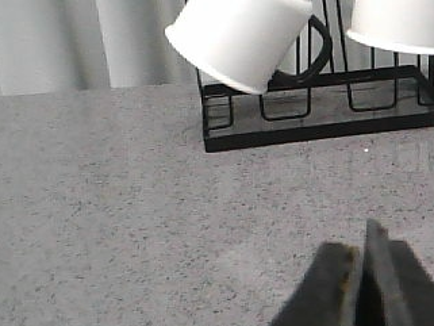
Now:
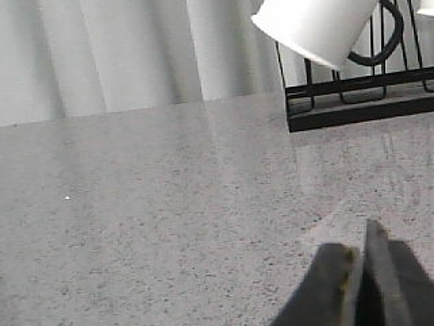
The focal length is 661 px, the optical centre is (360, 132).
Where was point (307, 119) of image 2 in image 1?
[225, 140]
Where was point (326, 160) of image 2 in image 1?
[243, 201]
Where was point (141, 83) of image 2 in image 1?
[40, 65]
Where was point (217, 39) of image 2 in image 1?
[127, 24]
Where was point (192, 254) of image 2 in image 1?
out of view
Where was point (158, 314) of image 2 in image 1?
out of view
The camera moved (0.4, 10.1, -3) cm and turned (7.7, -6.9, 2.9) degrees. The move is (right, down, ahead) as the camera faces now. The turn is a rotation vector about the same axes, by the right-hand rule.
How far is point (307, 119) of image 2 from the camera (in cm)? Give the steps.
Match in image 1: (225, 140)
Lens distortion: small
Without the rotation = (225, 140) rotated by (-7.7, 6.9, -2.9) degrees = (308, 234)
Parallax in y = 234 - 119 = 115 px
Pixels from centre = 234 - 132 = 102 px
Depth = (focal length * move down - pixels from centre * move ahead) / parallax = (661 * 10.1 - 102 * (-3)) / 115 = (6676.1 - (-306)) / 115 = 6982.1 / 115 = 60.7 cm
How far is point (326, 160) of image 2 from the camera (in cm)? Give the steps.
Match in image 1: (243, 201)
Lens distortion: small
Without the rotation = (243, 201) rotated by (-7.7, 6.9, -2.9) degrees = (328, 295)
Parallax in y = 295 - 160 = 135 px
Pixels from centre = 295 - 132 = 163 px
Depth = (focal length * move down - pixels from centre * move ahead) / parallax = (661 * 10.1 - 163 * (-3)) / 135 = (6676.1 - (-489)) / 135 = 7165.1 / 135 = 53.1 cm
